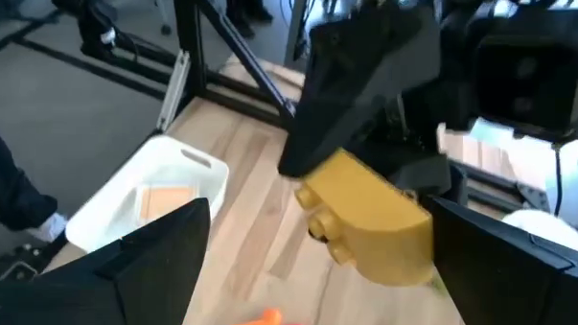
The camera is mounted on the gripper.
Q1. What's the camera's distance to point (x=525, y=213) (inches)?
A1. 18.4 in.

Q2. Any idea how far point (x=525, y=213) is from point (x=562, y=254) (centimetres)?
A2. 51.0 cm.

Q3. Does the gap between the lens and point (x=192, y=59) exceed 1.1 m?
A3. No.

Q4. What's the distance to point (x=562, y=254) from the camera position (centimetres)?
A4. 6.4 cm.

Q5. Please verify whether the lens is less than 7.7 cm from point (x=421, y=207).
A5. No.

